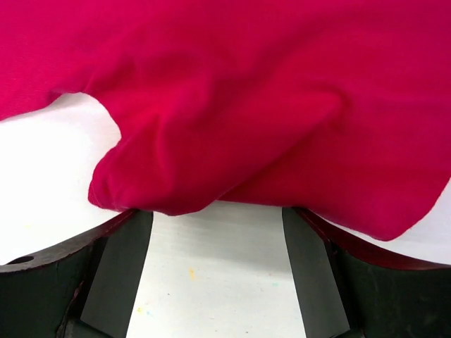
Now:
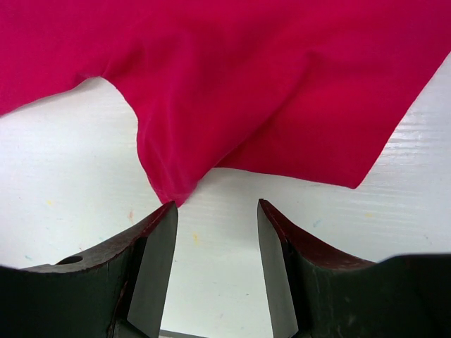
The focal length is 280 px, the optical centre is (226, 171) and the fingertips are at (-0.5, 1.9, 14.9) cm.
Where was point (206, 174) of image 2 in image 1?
[210, 204]
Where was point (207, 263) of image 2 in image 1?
[204, 299]
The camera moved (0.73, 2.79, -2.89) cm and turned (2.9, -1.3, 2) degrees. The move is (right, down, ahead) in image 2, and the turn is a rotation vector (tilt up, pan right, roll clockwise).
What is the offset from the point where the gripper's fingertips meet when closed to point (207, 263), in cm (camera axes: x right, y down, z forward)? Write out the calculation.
In image 1: (204, 299)
Lens distortion: small
With the camera's turn undone = (204, 299) rotated by (-2.9, 1.3, -2) degrees = (215, 317)
Disparity in y = 317 − 263 = 54 px
Pixels from centre = 317 − 171 = 146 px
Depth = (focal length × move down − pixels from centre × move ahead) / disparity = (280 × 2.79 − 146 × (-2.89)) / 54 = (781.2 − (-421.94)) / 54 = 1203.14 / 54 = 22.3 cm
Right of the camera = (x − centre x) × depth / focal length = (207 − 226) × 22.3 / 280 = -1.5 cm
Down from the camera = (y − centre y) × depth / focal length = (263 − 171) × 22.3 / 280 = 7.3 cm
Offset = (right, down, depth) − fingertips = (-1.5, 7.3, 22.3) − (-0.5, 1.9, 14.9) = (-1.0, 5.4, 7.4) cm
Between the fingers? no
